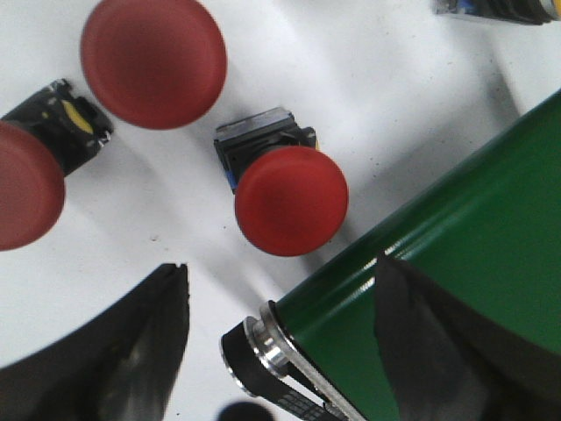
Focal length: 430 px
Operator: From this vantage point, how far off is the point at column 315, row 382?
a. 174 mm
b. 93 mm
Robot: a. 174 mm
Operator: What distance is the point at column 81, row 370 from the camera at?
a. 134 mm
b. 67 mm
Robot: b. 67 mm
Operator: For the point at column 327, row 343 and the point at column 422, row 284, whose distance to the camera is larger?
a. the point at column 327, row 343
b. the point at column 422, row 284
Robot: a. the point at column 327, row 343
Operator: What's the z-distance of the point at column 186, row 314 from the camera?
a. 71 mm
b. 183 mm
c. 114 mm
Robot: c. 114 mm
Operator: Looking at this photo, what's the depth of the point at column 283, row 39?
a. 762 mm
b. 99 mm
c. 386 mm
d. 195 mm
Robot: d. 195 mm
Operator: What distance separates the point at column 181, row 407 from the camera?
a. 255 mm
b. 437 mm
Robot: a. 255 mm
